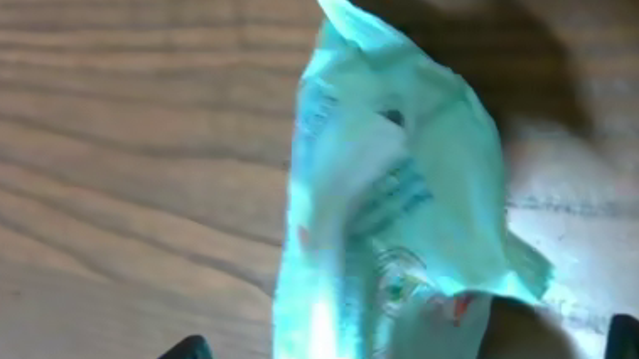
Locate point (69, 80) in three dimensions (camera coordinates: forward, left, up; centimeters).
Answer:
(19.0, 8.0, 3.3)

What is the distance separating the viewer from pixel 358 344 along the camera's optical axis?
103 mm

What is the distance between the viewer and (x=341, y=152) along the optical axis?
10.4 cm

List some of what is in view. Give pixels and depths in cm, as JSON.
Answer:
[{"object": "teal packet", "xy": [383, 260], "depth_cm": 10.2}]

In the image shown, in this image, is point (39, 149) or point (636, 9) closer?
point (636, 9)

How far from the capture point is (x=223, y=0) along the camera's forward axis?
0.149 metres

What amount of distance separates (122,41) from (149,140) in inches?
1.21

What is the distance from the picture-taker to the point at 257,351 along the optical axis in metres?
0.183

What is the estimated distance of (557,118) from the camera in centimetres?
11.2

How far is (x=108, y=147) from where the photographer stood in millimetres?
190

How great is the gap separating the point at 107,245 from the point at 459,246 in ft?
0.485

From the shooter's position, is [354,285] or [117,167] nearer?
[354,285]

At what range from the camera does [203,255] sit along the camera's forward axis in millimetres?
182

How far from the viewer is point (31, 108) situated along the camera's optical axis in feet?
0.673

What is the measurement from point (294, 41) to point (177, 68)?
4.1cm

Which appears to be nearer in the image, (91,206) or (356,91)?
(356,91)

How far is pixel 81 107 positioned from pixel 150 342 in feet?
0.288

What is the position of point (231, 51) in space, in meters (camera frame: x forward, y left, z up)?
(0.153, 0.023, 0.035)
